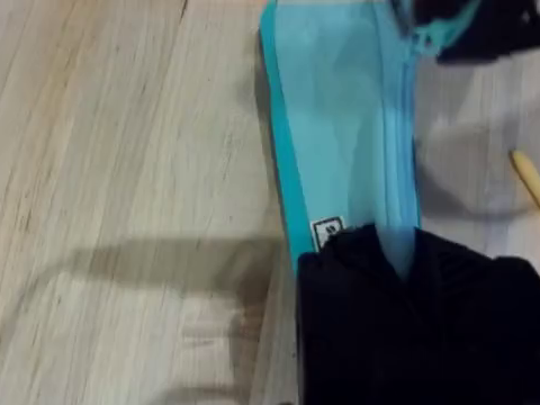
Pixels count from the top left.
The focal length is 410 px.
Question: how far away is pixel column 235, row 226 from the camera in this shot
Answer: 25.7 cm.

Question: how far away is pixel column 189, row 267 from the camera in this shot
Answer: 25.0 cm.

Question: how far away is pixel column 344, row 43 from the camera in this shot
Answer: 20.5 cm.

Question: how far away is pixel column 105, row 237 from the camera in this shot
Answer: 24.9 cm.

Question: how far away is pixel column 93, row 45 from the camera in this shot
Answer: 27.1 cm.

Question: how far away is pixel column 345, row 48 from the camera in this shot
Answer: 20.5 cm.

